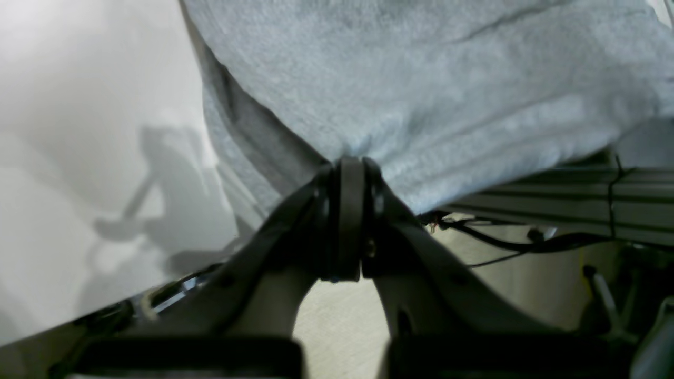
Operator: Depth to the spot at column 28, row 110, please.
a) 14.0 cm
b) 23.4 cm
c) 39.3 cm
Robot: b)
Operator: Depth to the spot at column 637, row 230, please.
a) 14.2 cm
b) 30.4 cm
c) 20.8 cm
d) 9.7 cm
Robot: b)
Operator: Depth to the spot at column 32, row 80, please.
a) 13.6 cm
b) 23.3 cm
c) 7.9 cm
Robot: b)
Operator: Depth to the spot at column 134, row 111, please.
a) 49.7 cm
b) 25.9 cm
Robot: b)
